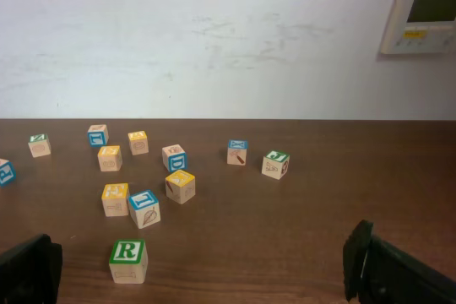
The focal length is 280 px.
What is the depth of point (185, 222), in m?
0.34
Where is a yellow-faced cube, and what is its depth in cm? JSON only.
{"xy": [179, 181], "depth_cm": 36.9}
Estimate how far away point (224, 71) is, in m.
0.58
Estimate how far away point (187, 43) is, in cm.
55.5
